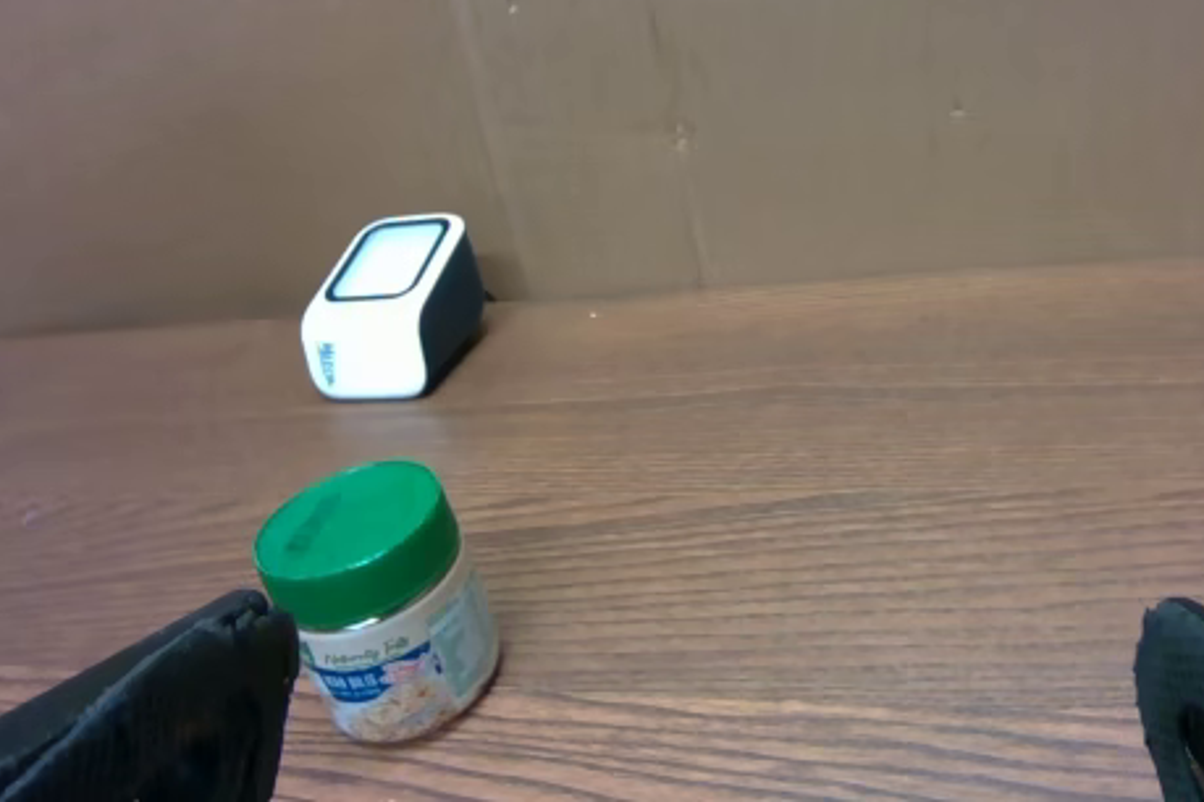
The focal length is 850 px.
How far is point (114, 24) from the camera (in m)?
0.665
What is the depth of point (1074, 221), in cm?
58.6
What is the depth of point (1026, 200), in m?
0.586
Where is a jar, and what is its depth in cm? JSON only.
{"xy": [363, 564], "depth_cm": 27.8}
